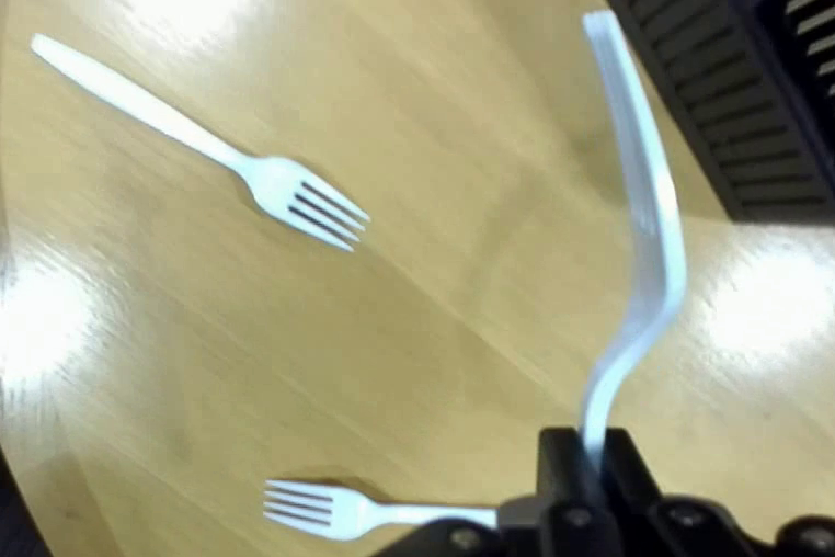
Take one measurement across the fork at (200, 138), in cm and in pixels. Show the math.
Actual span ≈ 16.2 cm
Edges: (33, 38), (359, 234)
Span in pixels = sqrt((359 - 33)^2 + (234 - 38)^2) = 380 px
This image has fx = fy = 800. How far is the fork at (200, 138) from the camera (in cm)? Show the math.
Depth = focal length * actual span / span in pixels = 800 * 16.2 / 380 = 34.1 cm
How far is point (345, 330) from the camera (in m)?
0.38
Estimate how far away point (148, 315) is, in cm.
37.1
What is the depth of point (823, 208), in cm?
31.2
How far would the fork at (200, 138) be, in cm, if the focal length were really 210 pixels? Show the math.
Depth = focal length * actual span / span in pixels = 210 * 16.2 / 380 = 9.0 cm
